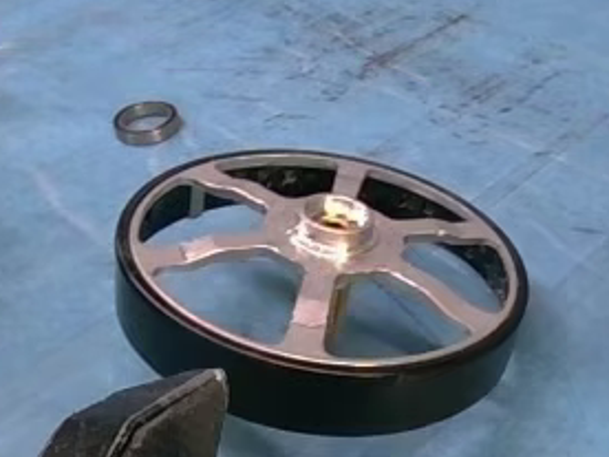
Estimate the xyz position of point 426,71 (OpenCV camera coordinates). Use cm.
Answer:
(4.0, -4.9, 28.1)

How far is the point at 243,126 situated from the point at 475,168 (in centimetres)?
7.6

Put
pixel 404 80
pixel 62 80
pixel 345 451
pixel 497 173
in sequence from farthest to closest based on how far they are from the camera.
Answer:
pixel 62 80
pixel 404 80
pixel 497 173
pixel 345 451

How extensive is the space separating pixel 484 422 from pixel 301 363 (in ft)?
0.14

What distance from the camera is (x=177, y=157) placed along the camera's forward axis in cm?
26.7

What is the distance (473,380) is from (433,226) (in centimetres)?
4.4

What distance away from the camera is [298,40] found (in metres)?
0.32

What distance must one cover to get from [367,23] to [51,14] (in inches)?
5.14

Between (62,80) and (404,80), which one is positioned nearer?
(404,80)

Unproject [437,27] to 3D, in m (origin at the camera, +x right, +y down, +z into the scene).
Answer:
(0.047, -0.069, 0.307)

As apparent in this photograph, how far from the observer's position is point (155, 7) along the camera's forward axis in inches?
14.09

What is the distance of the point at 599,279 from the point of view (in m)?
0.19

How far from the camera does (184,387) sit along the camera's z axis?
0.10 meters

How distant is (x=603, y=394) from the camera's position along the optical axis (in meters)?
0.17

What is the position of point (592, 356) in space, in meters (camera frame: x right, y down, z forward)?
(0.061, 0.027, 0.177)

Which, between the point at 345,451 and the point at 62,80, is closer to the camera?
the point at 345,451

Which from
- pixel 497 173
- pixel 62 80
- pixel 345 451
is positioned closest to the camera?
pixel 345 451

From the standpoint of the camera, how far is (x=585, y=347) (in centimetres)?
17.9

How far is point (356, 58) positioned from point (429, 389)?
166 millimetres

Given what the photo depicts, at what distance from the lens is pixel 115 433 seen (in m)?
0.08

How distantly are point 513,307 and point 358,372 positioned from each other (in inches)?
1.53

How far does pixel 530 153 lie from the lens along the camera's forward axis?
0.778ft

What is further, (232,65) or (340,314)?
(232,65)
